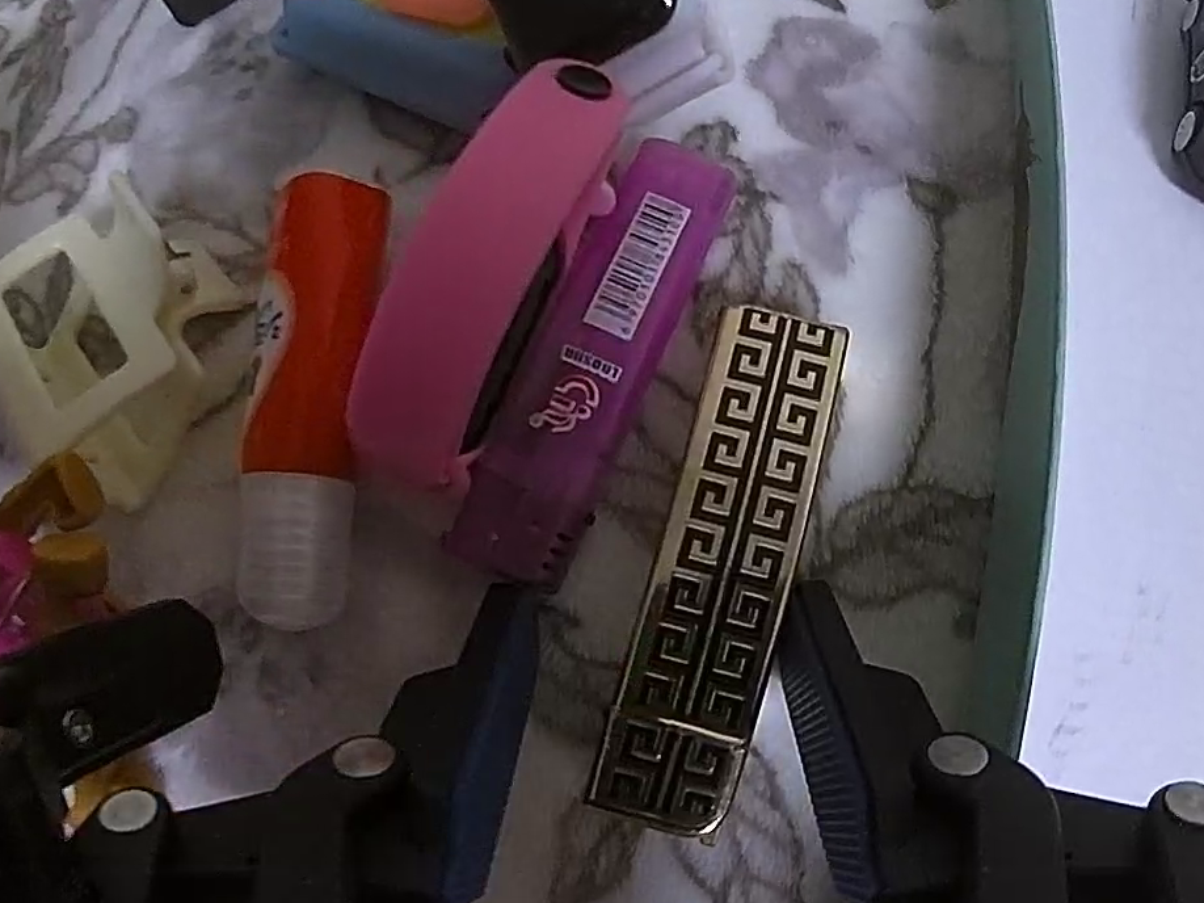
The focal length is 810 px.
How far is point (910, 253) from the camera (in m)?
0.14
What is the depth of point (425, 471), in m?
0.11
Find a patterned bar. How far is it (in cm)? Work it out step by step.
Pixel: (683, 715)
Edges: (659, 551), (787, 588)
Size in pixels = √((787 - 659)² + (588 - 551)²) = 133 px
True size ≈ 1.9 cm
Distance from the camera = focal length · true size / size in pixels = 810 · 1.9 / 133 = 11.6 cm
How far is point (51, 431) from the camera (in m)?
0.11
